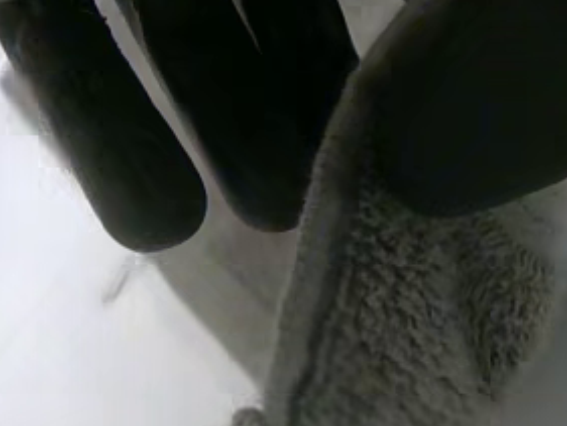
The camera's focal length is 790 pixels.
The direct distance between the surface at (13, 402) and the surface at (142, 416) works out to 0.076 meters.
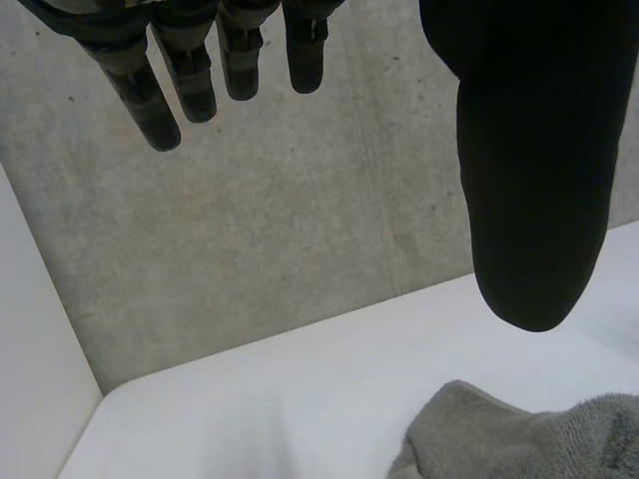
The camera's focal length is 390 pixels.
The direct distance between the surface at (575, 432) and the surface at (352, 151) works out to 0.531 meters.
